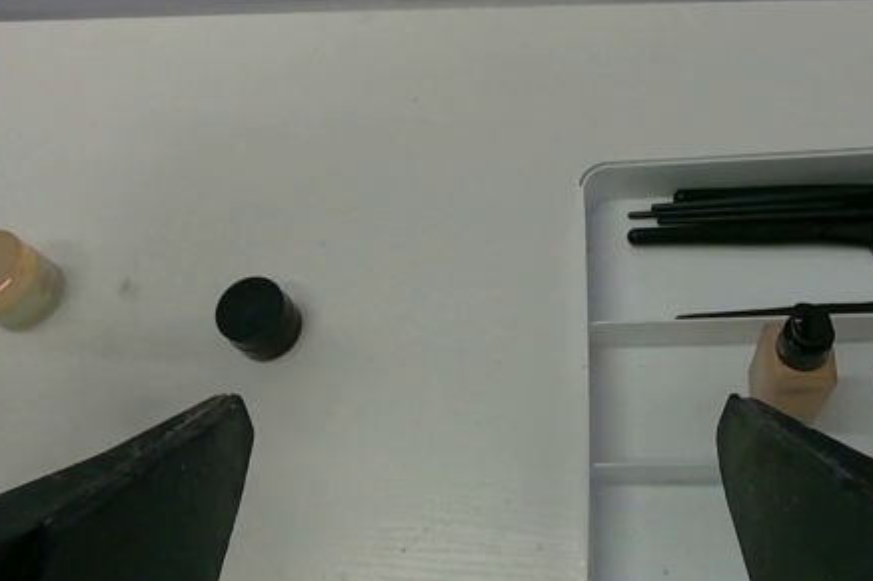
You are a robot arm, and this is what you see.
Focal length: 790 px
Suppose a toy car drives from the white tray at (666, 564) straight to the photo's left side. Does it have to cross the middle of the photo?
yes
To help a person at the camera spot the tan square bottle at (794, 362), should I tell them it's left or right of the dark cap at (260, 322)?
right
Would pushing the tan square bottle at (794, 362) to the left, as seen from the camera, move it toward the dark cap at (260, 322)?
yes
